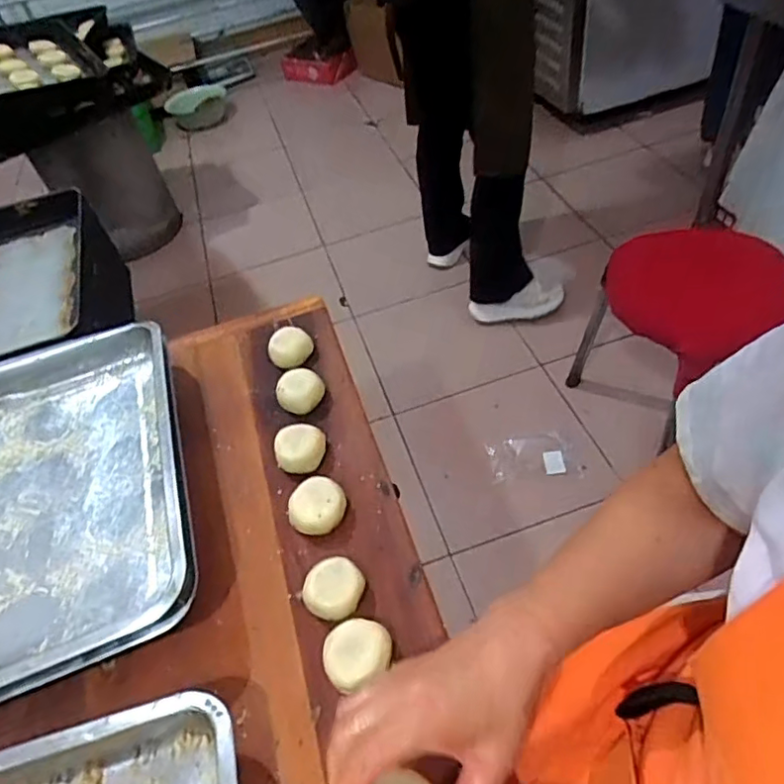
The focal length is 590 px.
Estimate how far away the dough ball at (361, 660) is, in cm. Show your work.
Edges: (350, 618), (350, 693)
Physical size ~ 6.0 cm
Size in pixels = 693 - 618 = 75 px
Distance from the camera = focal length * physical size / size in pixels = 590 * 6.0 / 75 = 47.2 cm
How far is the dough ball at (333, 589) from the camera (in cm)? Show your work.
Edges: (333, 556), (333, 622)
Physical size ~ 5.7 cm
Size in pixels = 622 - 556 = 66 px
Distance from the camera = focal length * physical size / size in pixels = 590 * 5.7 / 66 = 51.0 cm
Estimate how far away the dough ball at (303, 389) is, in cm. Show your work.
Edges: (275, 392), (325, 392)
Physical size ~ 5.6 cm
Size in pixels = 325 - 275 = 50 px
Distance from the camera = focal length * physical size / size in pixels = 590 * 5.6 / 50 = 66.1 cm
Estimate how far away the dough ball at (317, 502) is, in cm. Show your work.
Edges: (317, 475), (317, 536)
Physical size ~ 5.9 cm
Size in pixels = 536 - 475 = 61 px
Distance from the camera = focal length * physical size / size in pixels = 590 * 5.9 / 61 = 57.1 cm
